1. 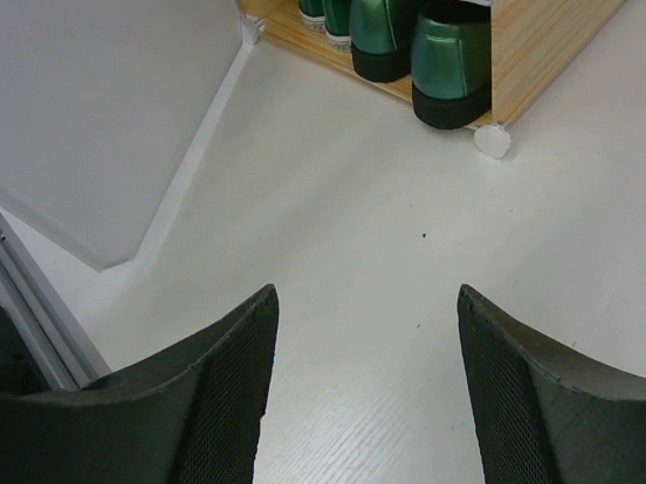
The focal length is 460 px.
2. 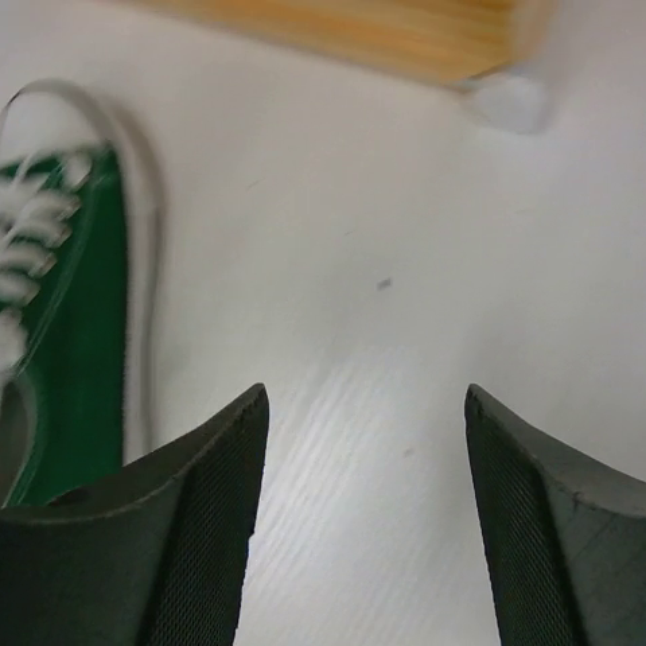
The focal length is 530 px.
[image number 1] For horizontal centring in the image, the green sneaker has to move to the left.
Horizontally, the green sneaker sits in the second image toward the left.
